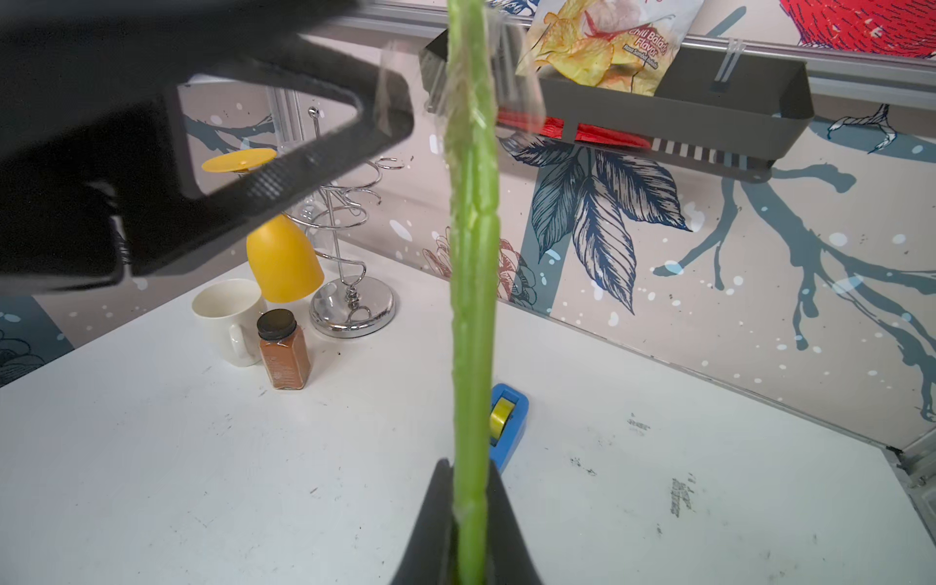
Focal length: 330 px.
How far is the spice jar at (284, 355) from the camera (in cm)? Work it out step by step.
Actual span ≈ 10.8 cm
Opposite edges: (274, 309), (292, 388)
Span in pixels = √((292 − 274)² + (388 − 309)²) = 81 px
Depth = focal length × actual span ÷ span in pixels = 330 × 10.8 ÷ 81 = 44.0 cm
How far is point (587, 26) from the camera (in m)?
0.351
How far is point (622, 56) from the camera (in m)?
0.329
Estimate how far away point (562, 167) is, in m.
0.546
